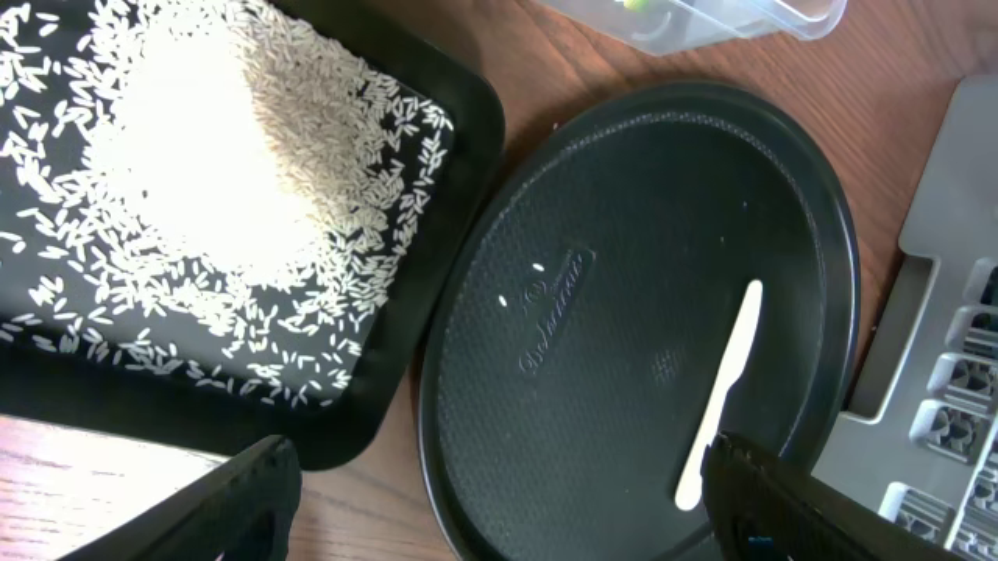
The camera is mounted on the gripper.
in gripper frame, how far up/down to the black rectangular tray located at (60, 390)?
down: 5.4 cm
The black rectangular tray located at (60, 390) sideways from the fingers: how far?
left: 17.4 cm
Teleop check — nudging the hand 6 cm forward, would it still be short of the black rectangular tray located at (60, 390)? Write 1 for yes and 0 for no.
1
